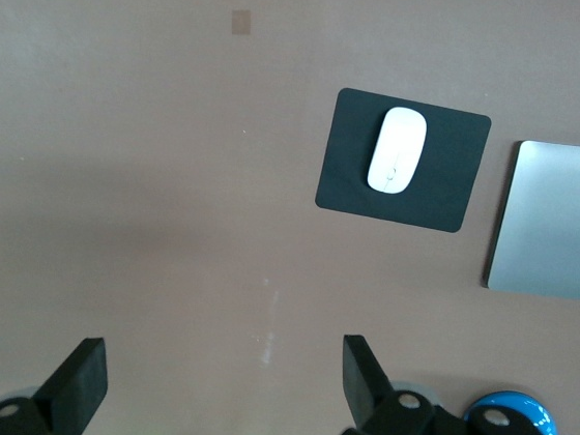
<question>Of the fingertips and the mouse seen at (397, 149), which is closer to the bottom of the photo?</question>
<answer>The fingertips.</answer>
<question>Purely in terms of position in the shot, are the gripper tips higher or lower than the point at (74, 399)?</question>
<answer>Higher.</answer>
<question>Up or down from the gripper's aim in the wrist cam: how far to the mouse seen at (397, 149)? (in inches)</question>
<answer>3.4 in up.</answer>
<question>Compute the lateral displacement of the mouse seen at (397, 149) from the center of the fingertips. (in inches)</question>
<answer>7.8 in to the right.</answer>
